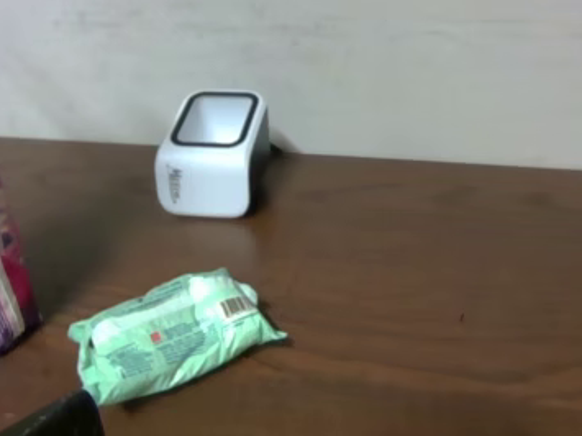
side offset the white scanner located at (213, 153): left by 0.128 m
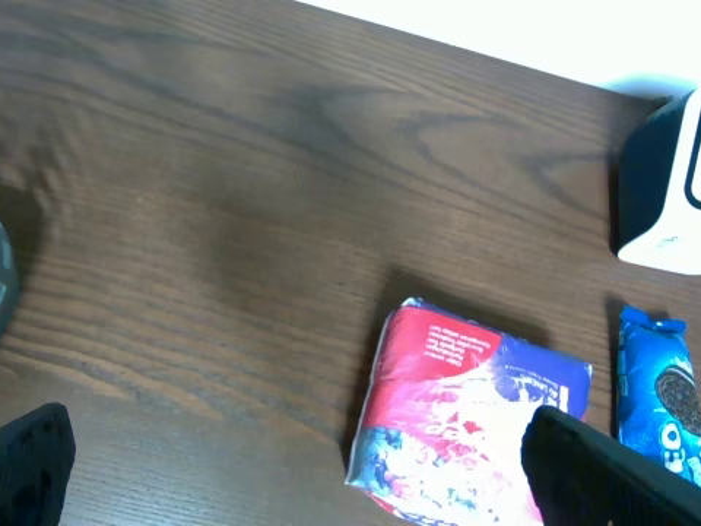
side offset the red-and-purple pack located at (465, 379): right by 0.100 m
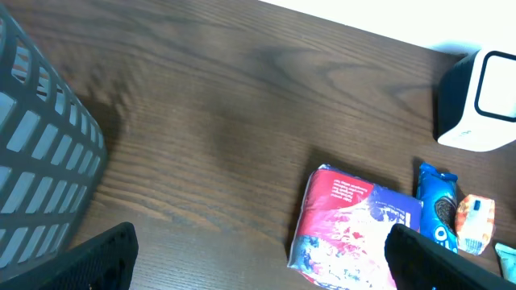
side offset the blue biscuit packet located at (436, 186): right by 0.228 m
